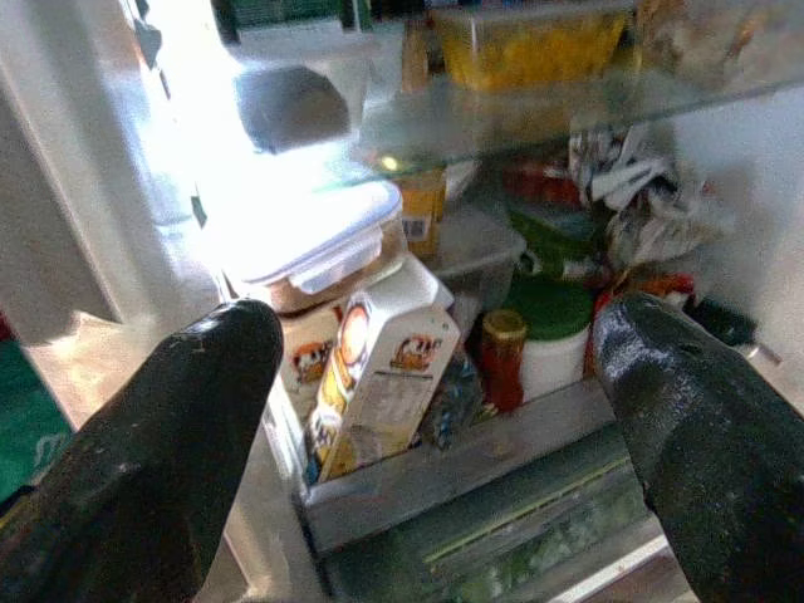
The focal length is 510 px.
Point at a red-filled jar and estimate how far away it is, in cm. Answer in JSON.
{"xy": [504, 325], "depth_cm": 47.2}
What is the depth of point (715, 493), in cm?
6.6
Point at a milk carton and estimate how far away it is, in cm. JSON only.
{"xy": [397, 333], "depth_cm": 39.6}
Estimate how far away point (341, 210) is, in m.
0.367
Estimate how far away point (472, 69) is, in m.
0.472
